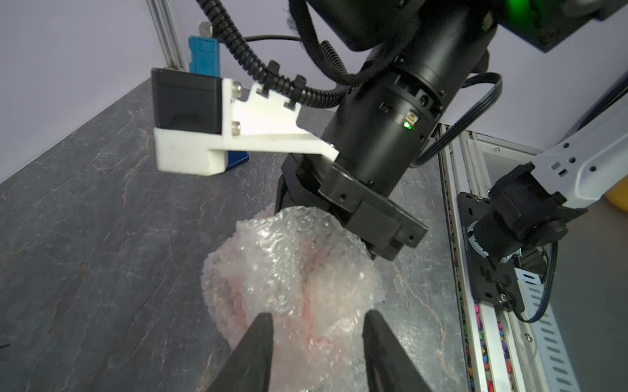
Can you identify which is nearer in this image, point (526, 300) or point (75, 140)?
point (526, 300)

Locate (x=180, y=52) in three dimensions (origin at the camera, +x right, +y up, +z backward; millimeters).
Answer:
(-357, 358, -622)

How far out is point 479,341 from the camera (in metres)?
0.32

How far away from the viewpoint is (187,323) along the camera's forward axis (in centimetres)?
28.8

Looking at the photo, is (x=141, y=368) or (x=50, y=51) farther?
(x=50, y=51)

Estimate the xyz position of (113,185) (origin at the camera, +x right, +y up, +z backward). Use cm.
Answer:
(-32.8, 1.6, -38.4)

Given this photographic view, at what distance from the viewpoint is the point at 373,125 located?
12.5 centimetres

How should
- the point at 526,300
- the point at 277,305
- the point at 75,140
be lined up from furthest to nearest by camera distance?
the point at 75,140, the point at 526,300, the point at 277,305

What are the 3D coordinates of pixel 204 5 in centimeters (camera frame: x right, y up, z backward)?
(-4.3, 7.0, -9.1)

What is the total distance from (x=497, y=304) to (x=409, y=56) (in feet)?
1.22

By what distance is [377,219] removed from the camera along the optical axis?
0.410 ft

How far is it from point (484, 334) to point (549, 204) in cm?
17.9

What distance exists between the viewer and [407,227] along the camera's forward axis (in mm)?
132

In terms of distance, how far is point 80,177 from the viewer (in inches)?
15.20

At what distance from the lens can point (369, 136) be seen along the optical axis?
4.96 inches

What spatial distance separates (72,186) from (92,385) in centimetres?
28.2

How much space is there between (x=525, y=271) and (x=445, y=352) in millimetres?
203

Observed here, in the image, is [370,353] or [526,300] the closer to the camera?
[370,353]

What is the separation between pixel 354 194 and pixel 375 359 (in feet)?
0.21

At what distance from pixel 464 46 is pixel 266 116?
0.10m

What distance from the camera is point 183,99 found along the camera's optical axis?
99 millimetres

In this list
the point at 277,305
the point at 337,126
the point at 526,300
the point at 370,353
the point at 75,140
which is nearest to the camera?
the point at 370,353

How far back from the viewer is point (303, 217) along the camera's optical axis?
12.0 cm
